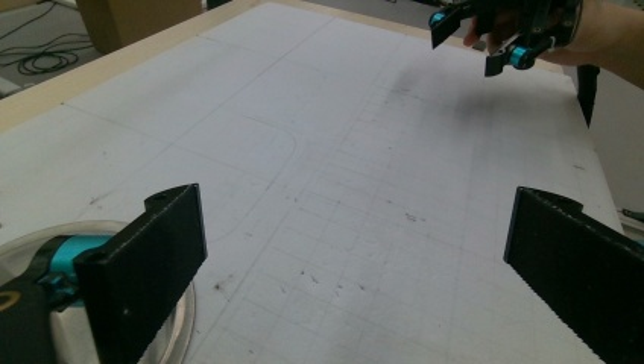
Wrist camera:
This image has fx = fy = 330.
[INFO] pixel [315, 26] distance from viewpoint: 52.3 centimeters
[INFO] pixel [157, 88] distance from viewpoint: 35.1 centimeters
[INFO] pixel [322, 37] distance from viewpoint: 49.4 centimeters
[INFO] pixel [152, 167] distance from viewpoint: 26.6 centimeters
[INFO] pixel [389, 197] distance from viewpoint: 26.9 centimeters
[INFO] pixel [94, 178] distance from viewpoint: 25.2 centimeters
